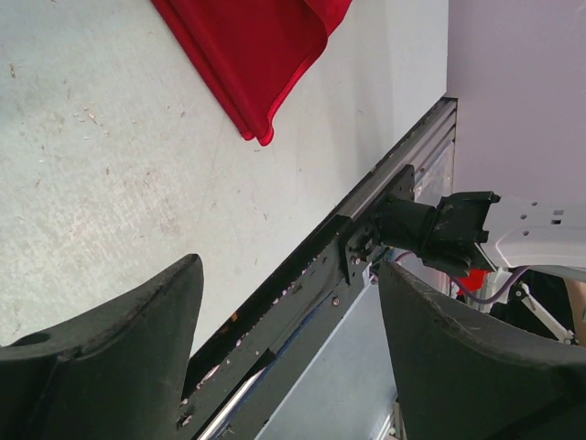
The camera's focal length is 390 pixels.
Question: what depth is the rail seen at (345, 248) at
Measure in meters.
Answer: 0.45 m

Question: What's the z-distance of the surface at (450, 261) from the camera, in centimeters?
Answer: 43 cm

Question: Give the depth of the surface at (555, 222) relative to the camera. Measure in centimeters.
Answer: 36 cm

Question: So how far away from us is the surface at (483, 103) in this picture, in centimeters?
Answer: 67 cm

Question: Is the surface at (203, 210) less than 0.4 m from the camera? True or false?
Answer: true

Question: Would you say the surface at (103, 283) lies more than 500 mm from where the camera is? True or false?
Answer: false

